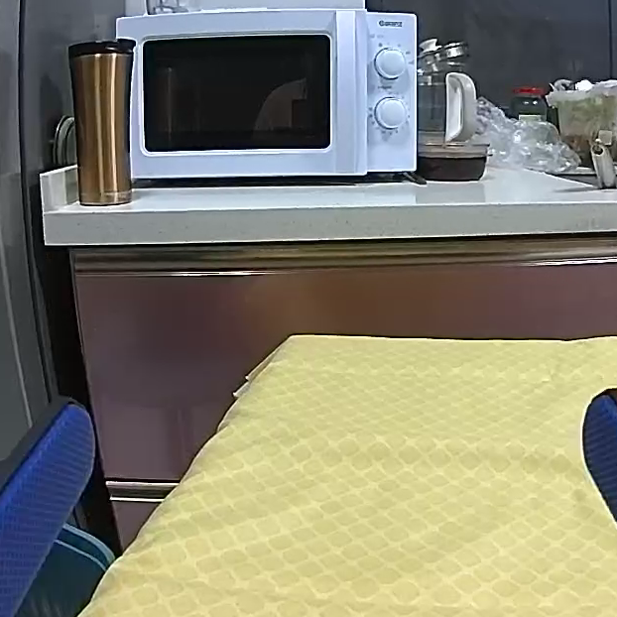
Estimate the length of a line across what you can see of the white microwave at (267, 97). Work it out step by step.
Real size ≈ 24.2 cm
Edge pixels: (266, 10), (268, 176)
Size in the image = √((268 - 266)² + (176 - 10)²) = 166 px
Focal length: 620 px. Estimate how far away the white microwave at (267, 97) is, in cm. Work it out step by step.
Depth = focal length · real size / size in the image = 620 · 24.2 / 166 = 90.4 cm
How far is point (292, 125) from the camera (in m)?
0.883
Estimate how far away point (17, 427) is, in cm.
61.8
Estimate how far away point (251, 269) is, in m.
0.711
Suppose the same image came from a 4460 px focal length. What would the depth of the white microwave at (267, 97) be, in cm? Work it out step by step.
Depth = focal length · real size / size in the image = 4460 · 24.2 / 166 = 650.2 cm
